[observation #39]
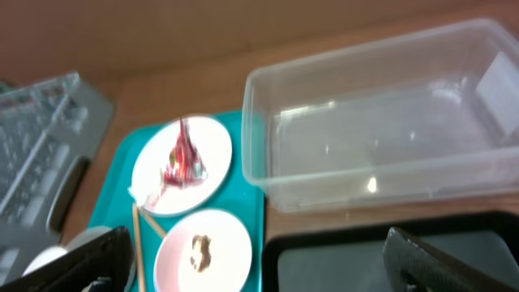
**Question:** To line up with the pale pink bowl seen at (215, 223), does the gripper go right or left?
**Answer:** left

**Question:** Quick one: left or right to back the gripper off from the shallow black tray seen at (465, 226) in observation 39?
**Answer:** left

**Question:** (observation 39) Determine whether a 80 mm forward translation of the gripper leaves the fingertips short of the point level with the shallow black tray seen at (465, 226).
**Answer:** yes

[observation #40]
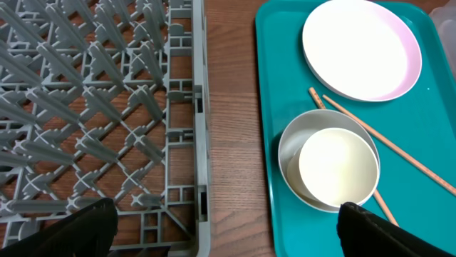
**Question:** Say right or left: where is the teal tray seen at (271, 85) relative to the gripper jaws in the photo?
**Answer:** right

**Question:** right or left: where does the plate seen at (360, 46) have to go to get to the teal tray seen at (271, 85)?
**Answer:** left

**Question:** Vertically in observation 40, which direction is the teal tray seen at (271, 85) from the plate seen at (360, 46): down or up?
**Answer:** down

